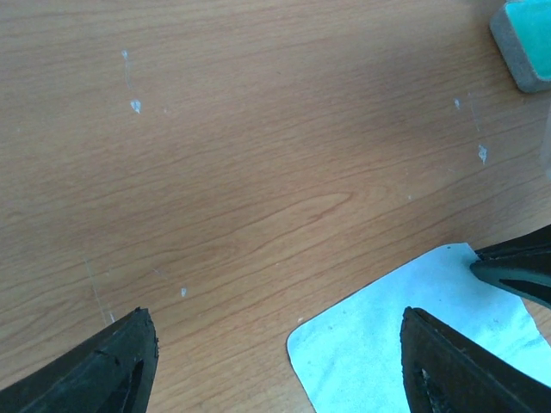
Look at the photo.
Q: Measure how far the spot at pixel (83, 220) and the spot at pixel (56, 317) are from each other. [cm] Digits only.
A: 4.8
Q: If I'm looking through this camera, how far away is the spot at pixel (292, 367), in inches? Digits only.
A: 6.7
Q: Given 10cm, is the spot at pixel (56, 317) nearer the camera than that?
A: No.
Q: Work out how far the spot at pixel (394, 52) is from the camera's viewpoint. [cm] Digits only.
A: 22.9
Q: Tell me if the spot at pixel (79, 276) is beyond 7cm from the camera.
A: Yes.
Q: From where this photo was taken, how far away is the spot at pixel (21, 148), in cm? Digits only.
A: 17.4
